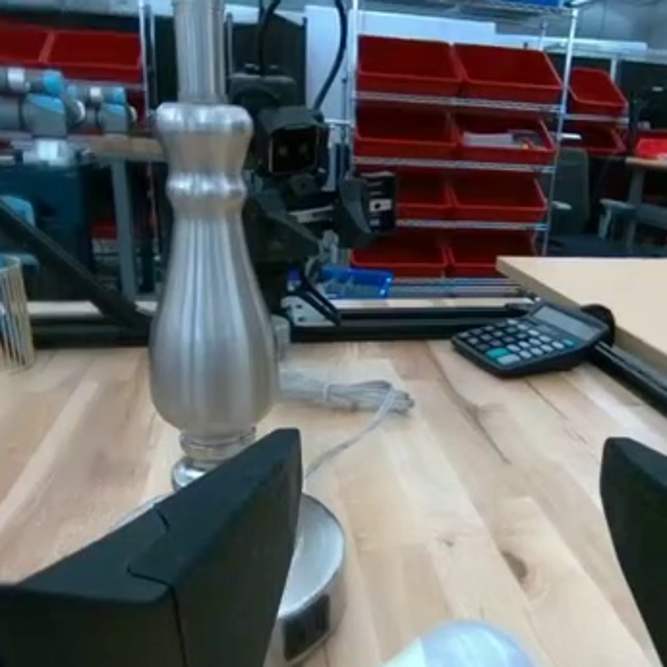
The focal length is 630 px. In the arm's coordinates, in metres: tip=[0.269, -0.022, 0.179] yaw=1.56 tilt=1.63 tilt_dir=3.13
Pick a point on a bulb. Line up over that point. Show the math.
Bulb: pixel (464, 660)
Going straight down, the gripper lands: below the picture
Error right in the picture ~ 0.017 m
Error up in the picture ~ 0.096 m
Picture right, in the arm's axes = (cos(yaw), sin(yaw)) = (cos(1.56), sin(1.56)) = (0.011, 1.000)
Picture up, in the arm's axes = (-sin(yaw), cos(yaw)) = (-1.000, 0.011)
Move = error right * picture right + error up * picture up = 0.017 * (0.011, 1.000) + 0.096 * (-1.000, 0.011) = (-0.096, 0.018) m
New position = tip + move = (0.269, -0.022) + (-0.096, 0.018) = (0.173, -0.004) m
Distance to move = sqrt((-0.096)**2 + 0.018**2) = 0.098 m
Lined up before the move (within 0.02 m)? 0.098 >= 0.02, so no
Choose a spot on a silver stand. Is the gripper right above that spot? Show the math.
Silver stand: pixel (211, 337)
Going straight down, the gripper lands: below the picture
Error right in the picture ~ -0.088 m
Error up in the picture ~ 0.149 m
Picture right, in the arm's axes = (cos(yaw), sin(yaw)) = (cos(1.56), sin(1.56)) = (0.011, 1.000)
Picture up, in the arm's axes = (-sin(yaw), cos(yaw)) = (-1.000, 0.011)
Move = error right * picture right + error up * picture up = -0.088 * (0.011, 1.000) + 0.149 * (-1.000, 0.011) = (-0.150, -0.086) m
New position = tip + move = (0.269, -0.022) + (-0.150, -0.086) = (0.119, -0.108) m
Distance to move = sqrt((-0.150)**2 + (-0.086)**2) = 0.173 m
Lined up (within 0.02 m)? 0.173 >= 0.02, so no
